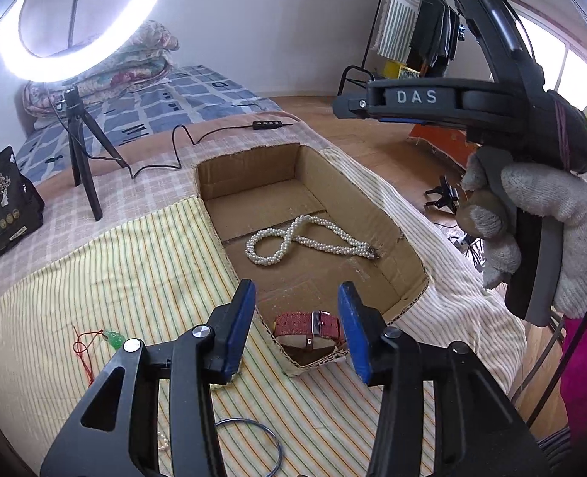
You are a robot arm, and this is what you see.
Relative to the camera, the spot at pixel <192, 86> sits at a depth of 749 mm.
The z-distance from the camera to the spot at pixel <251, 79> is 1417 mm.
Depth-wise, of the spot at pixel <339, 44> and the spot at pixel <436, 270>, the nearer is the spot at pixel <436, 270>.
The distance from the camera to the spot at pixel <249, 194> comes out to 326 mm.
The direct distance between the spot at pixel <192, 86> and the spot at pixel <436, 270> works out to 1001 mm.
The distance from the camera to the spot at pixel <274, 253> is 263 mm.
